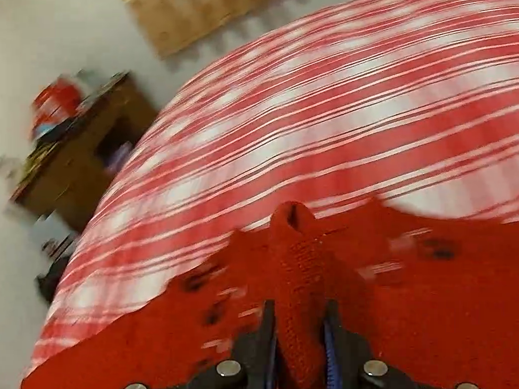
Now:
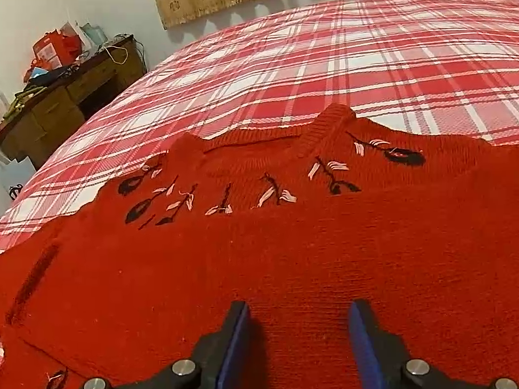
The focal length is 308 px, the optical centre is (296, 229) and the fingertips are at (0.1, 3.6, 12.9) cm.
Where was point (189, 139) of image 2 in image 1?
[242, 234]
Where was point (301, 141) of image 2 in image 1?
[350, 235]
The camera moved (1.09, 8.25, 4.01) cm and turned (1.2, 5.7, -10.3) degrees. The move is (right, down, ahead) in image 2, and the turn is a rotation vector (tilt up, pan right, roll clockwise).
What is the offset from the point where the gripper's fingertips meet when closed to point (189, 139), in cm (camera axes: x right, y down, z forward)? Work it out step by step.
Same point in image 1: (242, 234)
Lens distortion: too large to triangulate
Estimated depth ≈ 26.6 cm
Right of the camera ≈ -10.1 cm
Down from the camera ≈ -8.4 cm
From the fingertips = (right, down, depth) - fingertips = (-10.1, -8.4, 26.6) - (0.1, 3.6, 12.9) = (-10.2, -12.0, 13.7) cm
Between the fingers? no
